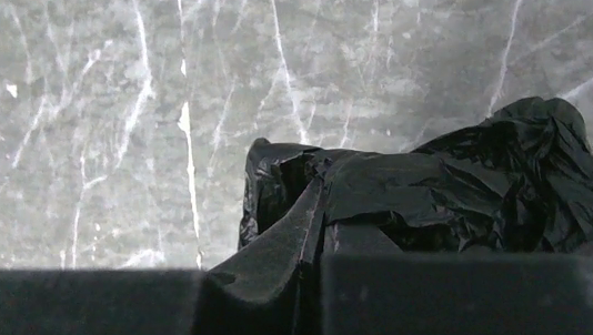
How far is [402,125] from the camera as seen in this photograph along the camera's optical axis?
0.276 meters

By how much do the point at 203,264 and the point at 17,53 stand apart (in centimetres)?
23.1

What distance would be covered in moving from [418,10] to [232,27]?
4.81 inches

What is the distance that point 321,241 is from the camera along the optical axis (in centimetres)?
9.6

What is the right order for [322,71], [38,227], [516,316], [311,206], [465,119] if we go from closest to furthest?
[516,316] < [311,206] < [465,119] < [322,71] < [38,227]

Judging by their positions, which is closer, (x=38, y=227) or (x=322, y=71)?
(x=322, y=71)

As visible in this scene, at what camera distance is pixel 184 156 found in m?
0.358

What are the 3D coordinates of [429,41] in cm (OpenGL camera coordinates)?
(7.3, 7.0, -25.6)

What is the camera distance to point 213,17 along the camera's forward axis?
0.317 meters

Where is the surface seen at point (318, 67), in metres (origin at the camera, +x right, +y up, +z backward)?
(0.014, 0.062, -0.291)

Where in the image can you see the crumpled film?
(494, 184)

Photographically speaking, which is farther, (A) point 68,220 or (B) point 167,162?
(A) point 68,220

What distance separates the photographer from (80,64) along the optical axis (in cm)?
38.2

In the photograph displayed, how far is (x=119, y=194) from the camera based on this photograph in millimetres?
399

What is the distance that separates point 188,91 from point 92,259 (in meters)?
0.185

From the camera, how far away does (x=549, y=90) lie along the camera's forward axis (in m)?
0.234

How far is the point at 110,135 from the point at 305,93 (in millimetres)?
173

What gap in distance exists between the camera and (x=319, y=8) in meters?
0.281
